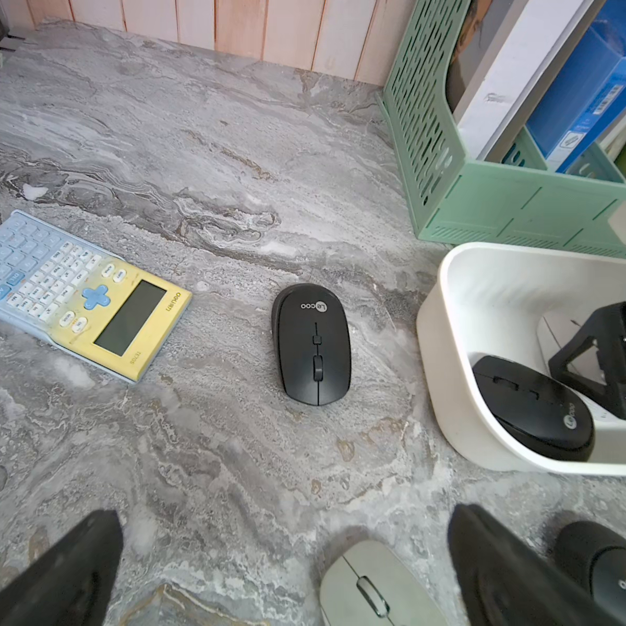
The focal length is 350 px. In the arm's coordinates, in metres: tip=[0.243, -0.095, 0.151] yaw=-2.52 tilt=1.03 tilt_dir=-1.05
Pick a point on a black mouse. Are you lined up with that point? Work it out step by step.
Black mouse: pixel (309, 316)
Spot straight below the gripper: (247, 537)
Error right in the image: about 0.037 m
Error up in the image: about 0.134 m
Image right, in the arm's axes = (cos(yaw), sin(yaw)) = (cos(-2.52), sin(-2.52)) = (-0.813, -0.582)
Image up, in the arm's axes = (-sin(yaw), cos(yaw)) = (0.582, -0.813)
Move = error right * image right + error up * image up = 0.037 * (-0.813, -0.582) + 0.134 * (0.582, -0.813) = (0.048, -0.130) m
New position = tip + move = (0.243, -0.095) + (0.048, -0.130) = (0.291, -0.225) m
Distance to move = sqrt(0.048^2 + (-0.130)^2) = 0.139 m
Lined up (within 0.02 m)? 0.139 >= 0.02, so no
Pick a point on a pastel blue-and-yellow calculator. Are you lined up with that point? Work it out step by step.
Pastel blue-and-yellow calculator: pixel (34, 275)
Spot straight below the gripper: (247, 537)
Error right in the image: about -0.167 m
Error up in the image: about 0.155 m
Image right, in the arm's axes = (cos(yaw), sin(yaw)) = (cos(-2.52), sin(-2.52)) = (-0.813, -0.582)
Image up, in the arm's axes = (-sin(yaw), cos(yaw)) = (0.582, -0.813)
Move = error right * image right + error up * image up = -0.167 * (-0.813, -0.582) + 0.155 * (0.582, -0.813) = (0.226, -0.029) m
New position = tip + move = (0.243, -0.095) + (0.226, -0.029) = (0.469, -0.124) m
Distance to move = sqrt(0.226^2 + (-0.029)^2) = 0.228 m
Lined up (within 0.02 m)? 0.228 >= 0.02, so no
